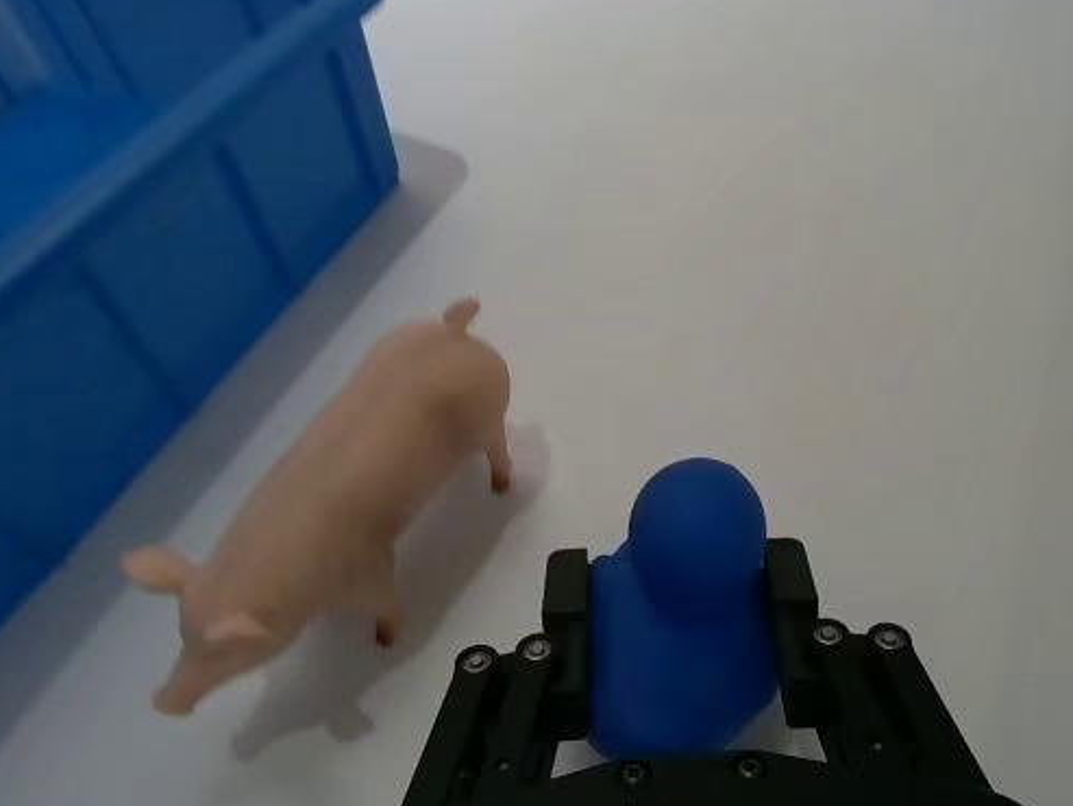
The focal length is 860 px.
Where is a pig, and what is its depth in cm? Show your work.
Location: (347, 497)
Edge pixels: (166, 677), (510, 386)
Size in pixels = √((510 - 166)² + (677 - 386)²) = 451 px
Actual size ≈ 8.6 cm
Distance = focal length · actual size / size in pixels = 860 · 8.6 / 451 = 16.4 cm
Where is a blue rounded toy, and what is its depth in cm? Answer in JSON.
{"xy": [693, 530], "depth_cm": 15.7}
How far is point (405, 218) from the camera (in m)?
0.280
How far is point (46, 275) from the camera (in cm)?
17.1
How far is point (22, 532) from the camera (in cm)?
18.8
